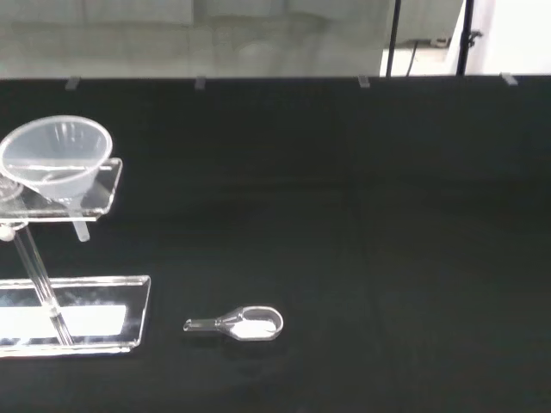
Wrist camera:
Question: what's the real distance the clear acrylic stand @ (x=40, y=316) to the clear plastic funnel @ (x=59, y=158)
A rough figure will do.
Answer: 20 centimetres

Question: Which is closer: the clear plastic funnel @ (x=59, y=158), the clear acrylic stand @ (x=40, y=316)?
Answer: The clear plastic funnel

